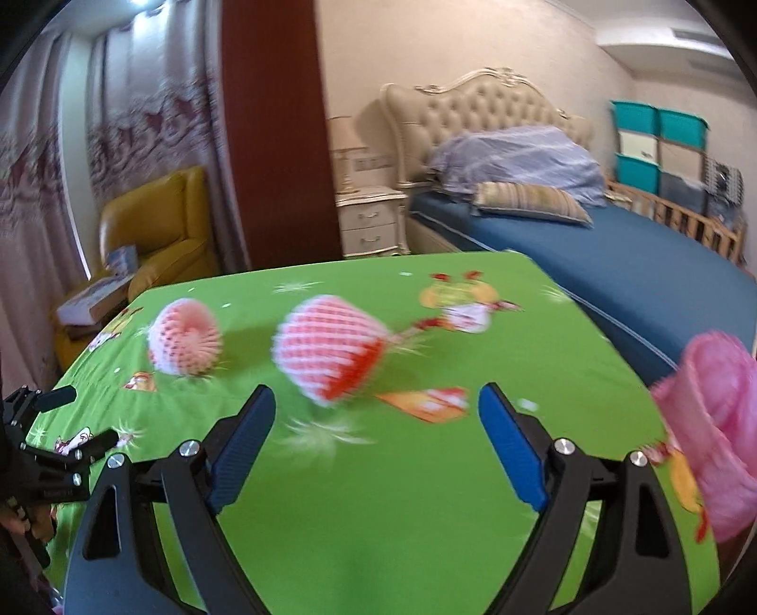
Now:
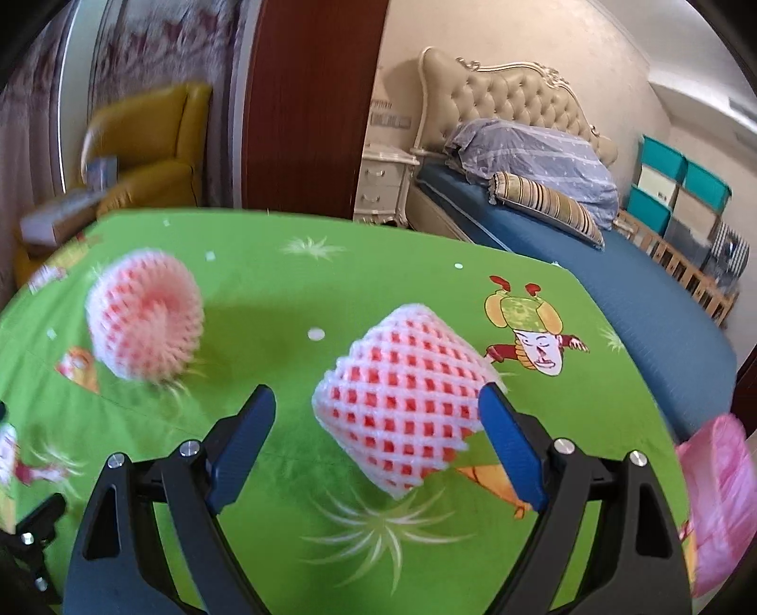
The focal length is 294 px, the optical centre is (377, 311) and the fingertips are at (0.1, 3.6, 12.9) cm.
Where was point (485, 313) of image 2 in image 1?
[417, 300]
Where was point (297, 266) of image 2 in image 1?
[285, 299]
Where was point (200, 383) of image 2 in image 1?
[224, 373]
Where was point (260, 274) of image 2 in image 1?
[260, 309]
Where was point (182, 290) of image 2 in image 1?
[206, 318]
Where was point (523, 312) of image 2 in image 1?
[454, 294]
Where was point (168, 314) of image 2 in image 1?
[199, 333]
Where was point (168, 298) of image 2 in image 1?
[198, 324]
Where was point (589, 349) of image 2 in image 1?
[524, 308]
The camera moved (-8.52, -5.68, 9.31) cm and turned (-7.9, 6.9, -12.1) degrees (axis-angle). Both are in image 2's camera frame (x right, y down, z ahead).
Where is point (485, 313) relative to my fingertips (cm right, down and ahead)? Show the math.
Same point in image 1: (417, 300)
Lens distortion: small
With the camera's turn undone = (417, 300) rotated by (7.9, -6.9, 12.1) degrees = (388, 264)
Parallax in x = 388 - 485 = -97 px
Pixels from centre = 388 - 377 = 11 px
Depth = (focal length * move right - pixels from centre * move ahead) / parallax = (294 * (-8.52) - 11 * 9.31) / (-97) = (-2504.88 - 102.41) / (-97) = -2607.29 / (-97) = 26.9 cm
Right of the camera: about 10.4 cm
Down from the camera: about 0.2 cm
Offset = (right, down, depth) - fingertips = (10.4, 0.2, 26.9) - (0.1, 3.6, 12.9) = (10.3, -3.4, 14.0) cm
Between the fingers? no
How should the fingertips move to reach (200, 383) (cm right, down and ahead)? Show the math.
Same point in image 1: (224, 373)
Lens distortion: too large to triangulate
Depth by eye: about 15.9 cm
Right of the camera: about -11.3 cm
Down from the camera: about 4.6 cm
Offset = (right, down, depth) - fingertips = (-11.3, 4.6, 15.9) - (0.1, 3.6, 12.9) = (-11.4, 1.0, 3.0) cm
Between the fingers? no
